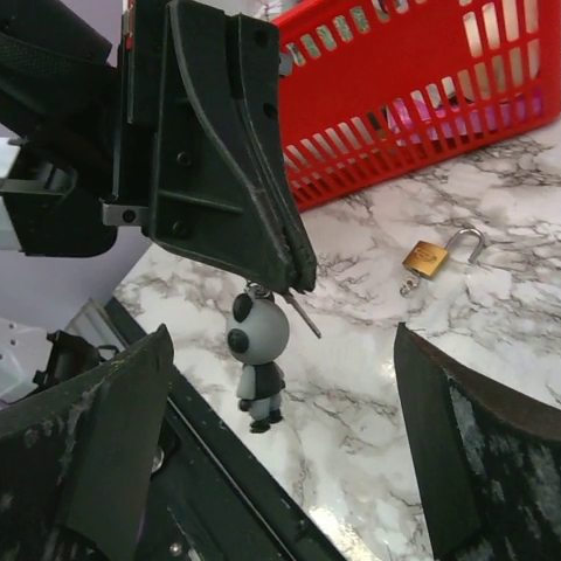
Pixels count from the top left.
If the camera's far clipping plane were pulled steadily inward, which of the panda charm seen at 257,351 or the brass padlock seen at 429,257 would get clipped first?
the brass padlock
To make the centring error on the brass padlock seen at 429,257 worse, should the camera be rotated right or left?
left
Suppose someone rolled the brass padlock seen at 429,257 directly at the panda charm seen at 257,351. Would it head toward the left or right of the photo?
left
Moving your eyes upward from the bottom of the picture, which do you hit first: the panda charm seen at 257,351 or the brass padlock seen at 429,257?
the panda charm
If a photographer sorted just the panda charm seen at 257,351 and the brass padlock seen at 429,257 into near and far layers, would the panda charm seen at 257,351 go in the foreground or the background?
the foreground
